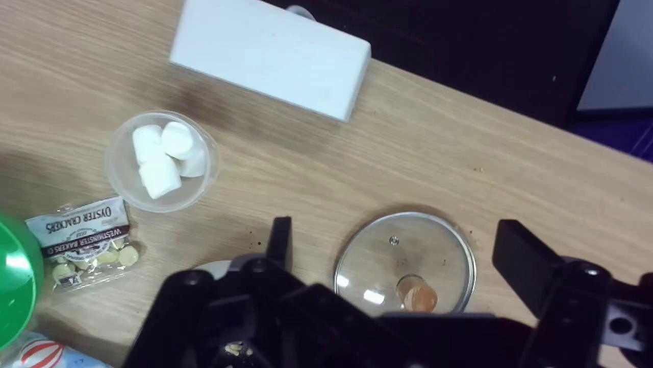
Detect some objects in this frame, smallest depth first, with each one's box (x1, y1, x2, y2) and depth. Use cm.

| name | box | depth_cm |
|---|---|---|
| white box | [170, 0, 371, 121] | 33.0 |
| white marshmallow | [139, 154, 182, 199] | 33.3 |
| white marshmallow | [132, 125, 165, 165] | 33.4 |
| white marshmallow | [161, 122, 201, 160] | 33.5 |
| clear plastic bowl | [105, 111, 220, 213] | 33.7 |
| white marshmallow | [178, 150, 206, 177] | 34.9 |
| oyster crackers packet | [26, 197, 141, 290] | 38.3 |
| glass pot lid | [334, 212, 476, 316] | 44.6 |

